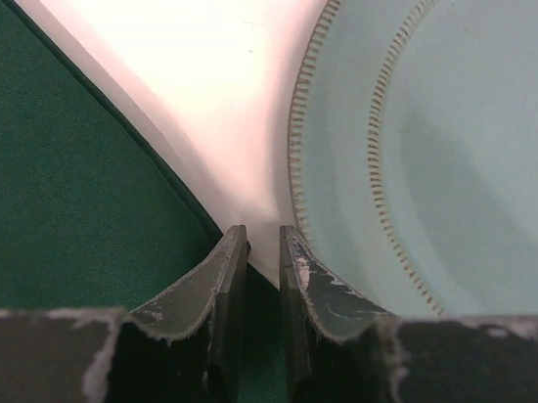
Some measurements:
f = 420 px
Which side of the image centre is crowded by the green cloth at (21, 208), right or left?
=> left
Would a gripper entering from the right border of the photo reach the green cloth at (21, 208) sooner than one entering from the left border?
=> no
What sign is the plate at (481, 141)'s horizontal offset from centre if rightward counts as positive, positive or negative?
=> positive
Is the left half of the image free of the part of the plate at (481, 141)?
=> yes
